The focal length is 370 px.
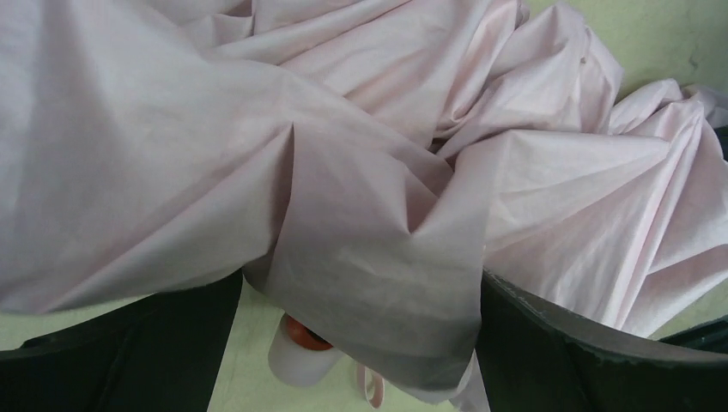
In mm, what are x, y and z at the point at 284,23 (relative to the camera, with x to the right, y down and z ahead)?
(-32, -71, 142)

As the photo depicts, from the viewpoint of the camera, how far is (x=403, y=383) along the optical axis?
0.413 ft

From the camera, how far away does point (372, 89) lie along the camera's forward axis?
14.6cm

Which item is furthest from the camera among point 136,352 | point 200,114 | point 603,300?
point 603,300

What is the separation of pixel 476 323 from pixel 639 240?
0.136 metres

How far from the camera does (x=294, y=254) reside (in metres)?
0.115

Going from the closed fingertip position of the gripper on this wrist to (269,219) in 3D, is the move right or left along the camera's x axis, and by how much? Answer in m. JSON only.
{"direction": "left", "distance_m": 0.024}

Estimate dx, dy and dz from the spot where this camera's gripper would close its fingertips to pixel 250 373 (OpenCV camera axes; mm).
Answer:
(-56, 64, 47)

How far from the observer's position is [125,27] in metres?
0.100

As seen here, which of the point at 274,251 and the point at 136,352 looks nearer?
the point at 136,352

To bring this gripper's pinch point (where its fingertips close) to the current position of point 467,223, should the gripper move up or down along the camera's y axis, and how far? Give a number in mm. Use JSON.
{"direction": "up", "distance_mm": 20}

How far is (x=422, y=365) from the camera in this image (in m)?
0.122

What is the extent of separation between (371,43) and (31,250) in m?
0.127

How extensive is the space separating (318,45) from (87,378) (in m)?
0.125

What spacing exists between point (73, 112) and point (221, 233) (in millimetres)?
49

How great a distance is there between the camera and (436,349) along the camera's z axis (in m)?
0.119

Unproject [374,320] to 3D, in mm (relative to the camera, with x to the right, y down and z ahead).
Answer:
(2, 35, 116)

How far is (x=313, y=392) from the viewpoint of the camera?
0.713 feet

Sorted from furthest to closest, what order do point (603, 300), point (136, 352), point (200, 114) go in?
point (603, 300)
point (200, 114)
point (136, 352)

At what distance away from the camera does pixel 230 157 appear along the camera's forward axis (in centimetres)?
11.2

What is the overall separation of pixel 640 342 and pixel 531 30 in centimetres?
14.3

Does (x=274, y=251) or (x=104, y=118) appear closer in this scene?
(x=104, y=118)

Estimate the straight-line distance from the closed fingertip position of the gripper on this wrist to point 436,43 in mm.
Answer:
98

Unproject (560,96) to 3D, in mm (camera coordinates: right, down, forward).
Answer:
(87, -51, 168)

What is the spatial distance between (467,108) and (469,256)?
0.076 metres

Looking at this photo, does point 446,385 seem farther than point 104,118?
Yes

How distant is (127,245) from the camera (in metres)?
0.101
